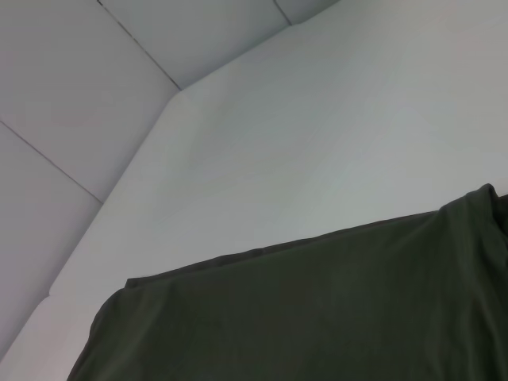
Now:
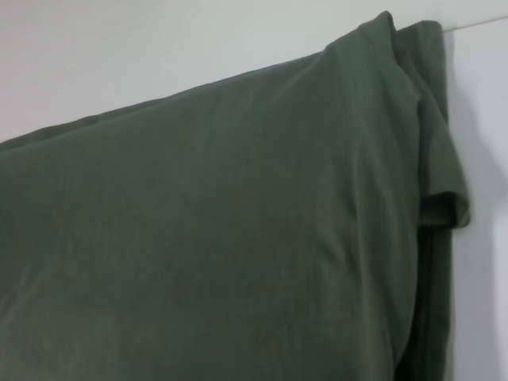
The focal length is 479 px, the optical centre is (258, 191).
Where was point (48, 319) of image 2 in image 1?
out of view
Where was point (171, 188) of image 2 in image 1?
[313, 311]
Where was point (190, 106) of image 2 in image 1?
[331, 247]
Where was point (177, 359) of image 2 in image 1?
out of view
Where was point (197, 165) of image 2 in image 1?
[333, 294]
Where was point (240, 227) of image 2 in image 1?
[364, 347]
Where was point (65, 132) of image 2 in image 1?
[237, 260]
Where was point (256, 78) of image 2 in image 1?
[384, 228]
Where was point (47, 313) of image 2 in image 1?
out of view
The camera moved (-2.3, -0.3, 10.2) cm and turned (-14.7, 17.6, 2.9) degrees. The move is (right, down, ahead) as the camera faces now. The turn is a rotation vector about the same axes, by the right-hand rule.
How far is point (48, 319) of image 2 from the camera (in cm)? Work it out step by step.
Same point in image 1: out of view, so can't triangulate
Estimated depth ~ 32.2 cm
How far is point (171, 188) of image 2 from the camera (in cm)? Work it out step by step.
Same point in image 1: (313, 311)
Lens distortion: small
Corrected for the turn = (313, 311) rotated by (14.7, -17.6, -2.9) degrees = (167, 186)
Disparity in x = 167 - 171 = -4 px, too small to triangulate
Estimated depth ~ 32.8 cm
